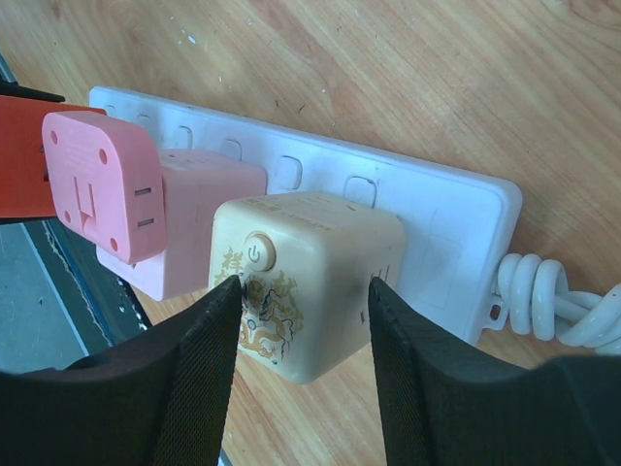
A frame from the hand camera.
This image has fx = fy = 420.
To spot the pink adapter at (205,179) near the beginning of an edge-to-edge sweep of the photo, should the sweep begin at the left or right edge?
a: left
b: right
a
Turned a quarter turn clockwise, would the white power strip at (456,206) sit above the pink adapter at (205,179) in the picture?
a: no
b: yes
a
